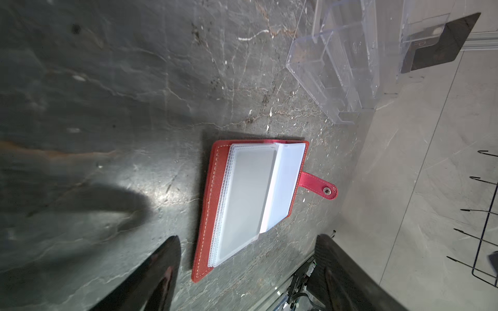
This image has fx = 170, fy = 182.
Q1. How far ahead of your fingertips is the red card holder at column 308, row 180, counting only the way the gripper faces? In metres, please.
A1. about 0.136 m

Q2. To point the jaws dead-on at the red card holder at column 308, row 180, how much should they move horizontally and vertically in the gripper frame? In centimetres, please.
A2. 8.6 cm to the right, then 6.0 cm down

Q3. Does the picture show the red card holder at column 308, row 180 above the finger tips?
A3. yes

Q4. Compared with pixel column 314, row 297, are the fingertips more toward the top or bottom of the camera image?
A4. top

